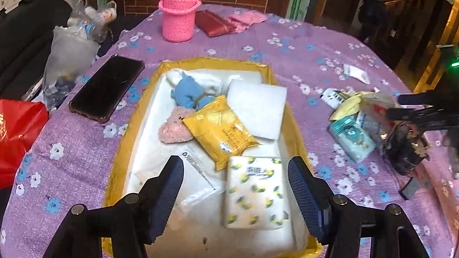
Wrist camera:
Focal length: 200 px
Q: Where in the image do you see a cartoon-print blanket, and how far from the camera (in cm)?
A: not in the image
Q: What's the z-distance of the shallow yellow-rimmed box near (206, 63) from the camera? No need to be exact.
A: 32 cm
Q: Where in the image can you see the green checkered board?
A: no green checkered board in this image
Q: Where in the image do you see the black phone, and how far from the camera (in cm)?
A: (107, 88), 28 cm
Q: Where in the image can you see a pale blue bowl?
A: not in frame
